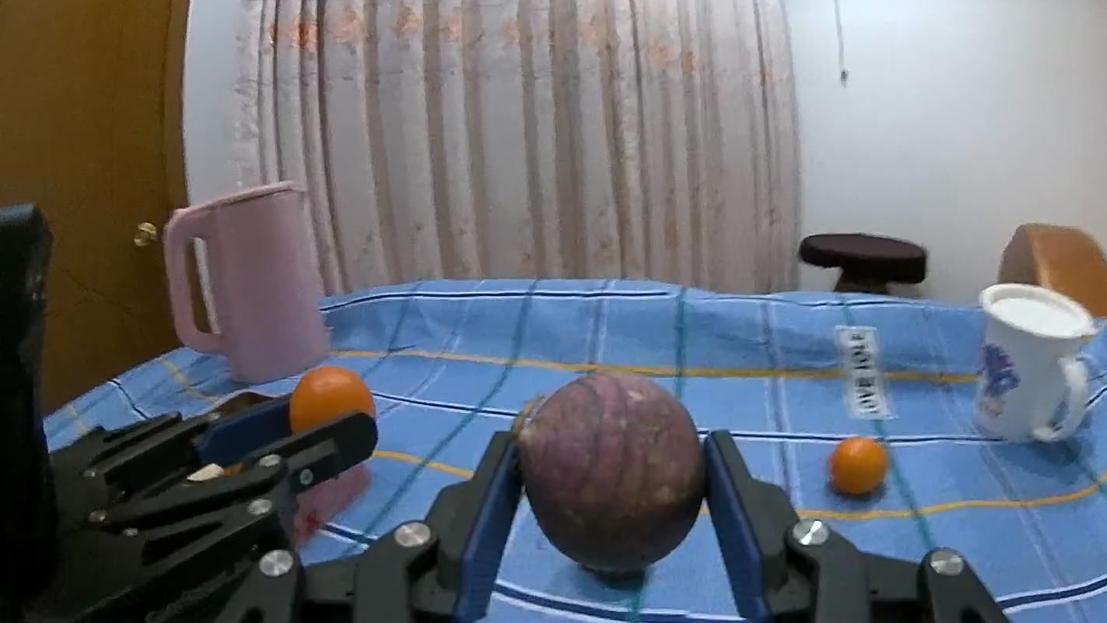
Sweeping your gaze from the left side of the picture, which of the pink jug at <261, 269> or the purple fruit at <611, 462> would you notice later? The purple fruit.
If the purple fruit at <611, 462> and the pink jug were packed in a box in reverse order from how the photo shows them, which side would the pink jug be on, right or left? Right.
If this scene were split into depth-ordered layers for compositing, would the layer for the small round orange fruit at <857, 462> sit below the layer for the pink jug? No.
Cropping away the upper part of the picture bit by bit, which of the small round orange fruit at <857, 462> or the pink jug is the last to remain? The small round orange fruit.
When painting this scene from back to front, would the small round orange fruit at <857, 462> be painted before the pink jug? No.
